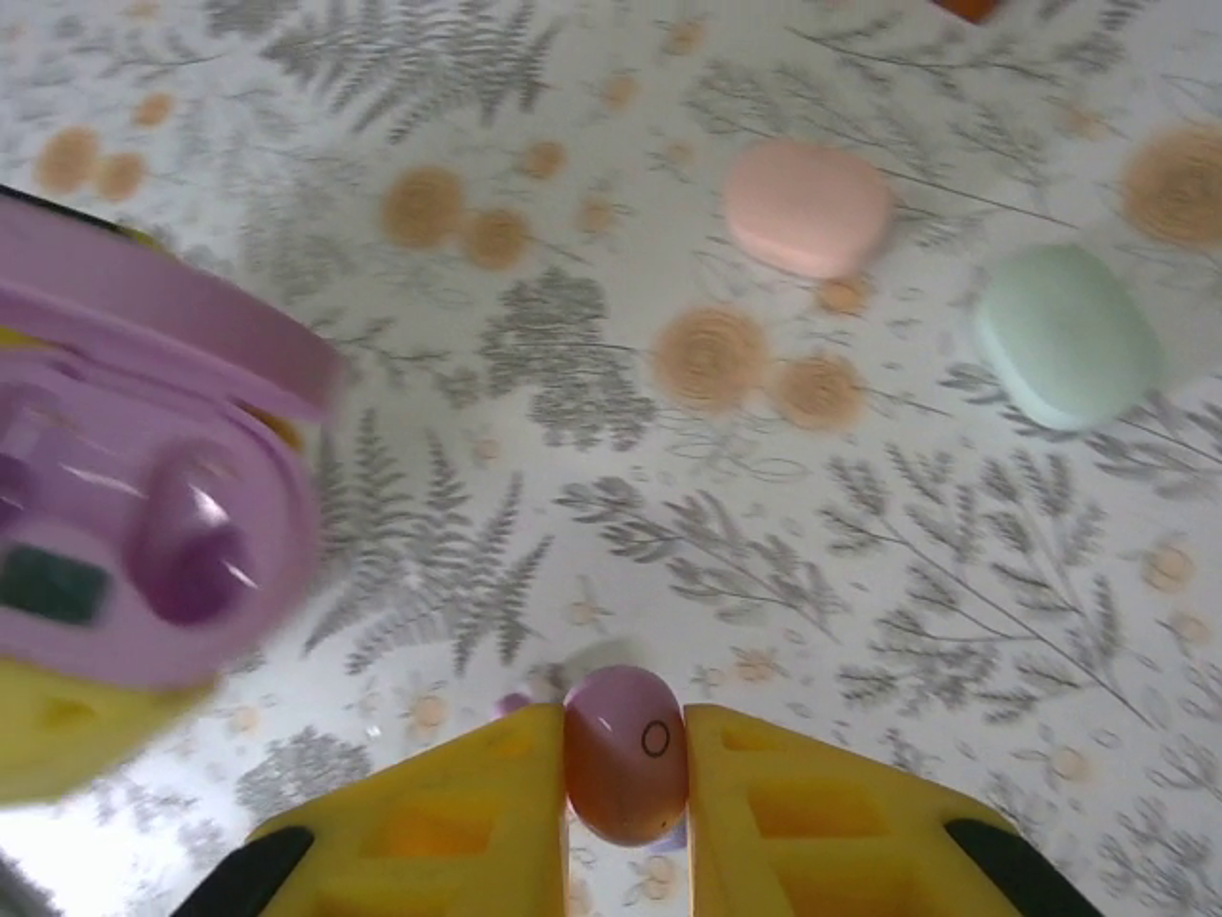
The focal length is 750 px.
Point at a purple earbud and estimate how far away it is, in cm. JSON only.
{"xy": [625, 749], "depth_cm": 8.6}
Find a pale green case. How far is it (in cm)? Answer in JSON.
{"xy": [1066, 335], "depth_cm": 22.5}
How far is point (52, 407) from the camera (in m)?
0.10
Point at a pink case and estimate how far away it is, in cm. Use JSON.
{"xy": [806, 207], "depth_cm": 25.5}
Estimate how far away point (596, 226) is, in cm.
30.2
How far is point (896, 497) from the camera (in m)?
0.25
